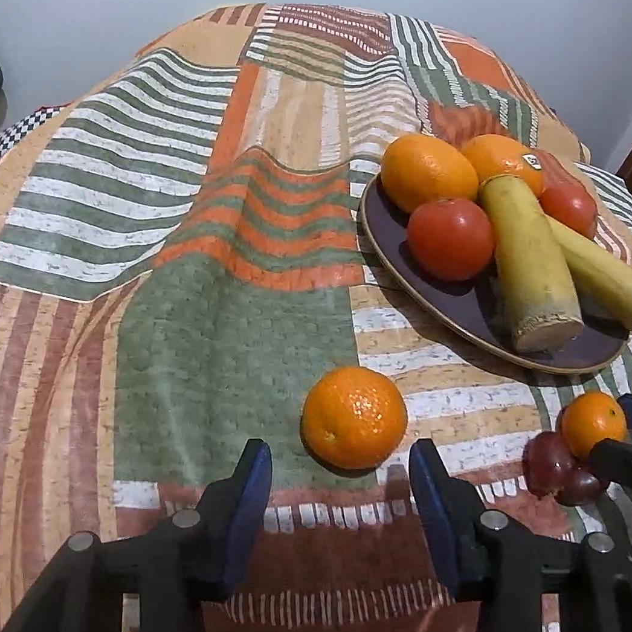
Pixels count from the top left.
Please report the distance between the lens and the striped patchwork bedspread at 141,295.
~14.0 centimeters
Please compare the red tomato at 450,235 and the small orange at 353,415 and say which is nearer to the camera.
The small orange
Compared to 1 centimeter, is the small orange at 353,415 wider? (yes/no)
Yes
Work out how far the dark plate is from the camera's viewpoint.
~18.0 centimeters
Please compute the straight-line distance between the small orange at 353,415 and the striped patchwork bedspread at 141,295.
~10.1 centimeters
